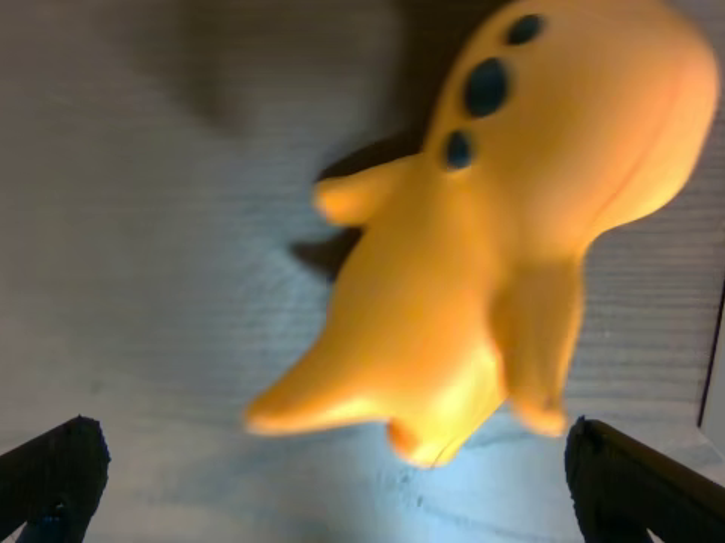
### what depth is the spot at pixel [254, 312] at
19.4 cm.

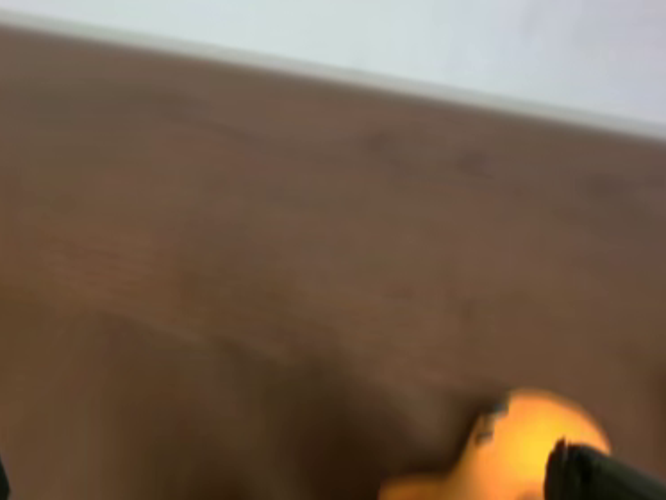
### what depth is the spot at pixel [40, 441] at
29.3 cm.

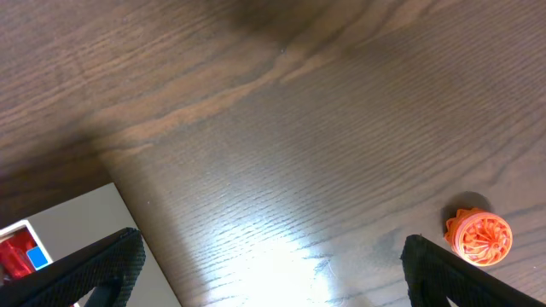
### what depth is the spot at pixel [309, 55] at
26.2 cm.

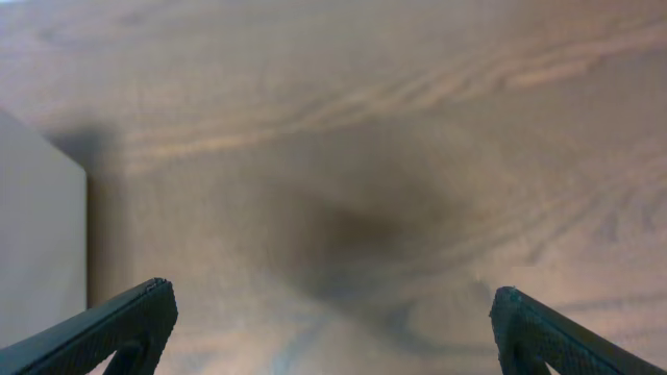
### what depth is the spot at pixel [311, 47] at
40.3 cm.

